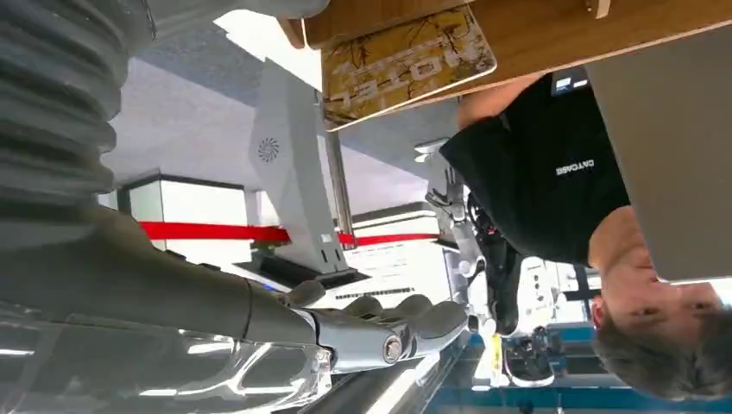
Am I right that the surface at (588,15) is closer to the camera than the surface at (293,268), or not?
yes
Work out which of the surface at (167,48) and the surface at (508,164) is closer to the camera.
The surface at (508,164) is closer.
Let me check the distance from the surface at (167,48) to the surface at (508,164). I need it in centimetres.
Approximately 150.1 centimeters.
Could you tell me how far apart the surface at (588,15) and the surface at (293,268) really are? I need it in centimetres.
roughly 118.7 centimeters
